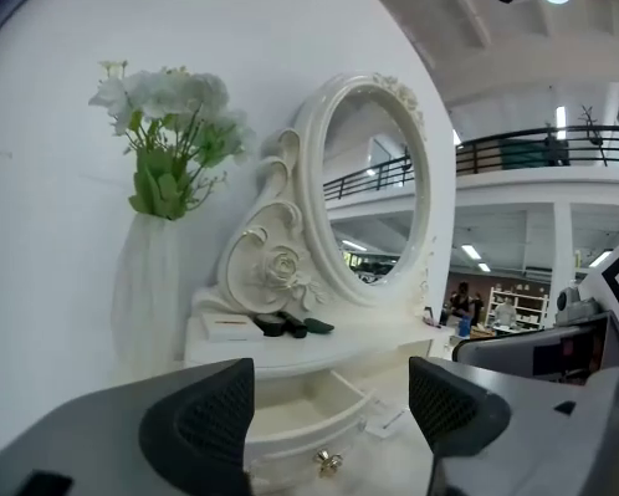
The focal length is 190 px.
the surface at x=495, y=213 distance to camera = 82.9 inches
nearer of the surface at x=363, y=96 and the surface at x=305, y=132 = the surface at x=305, y=132
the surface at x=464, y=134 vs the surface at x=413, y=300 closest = the surface at x=413, y=300
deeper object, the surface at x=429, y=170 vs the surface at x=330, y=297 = the surface at x=429, y=170
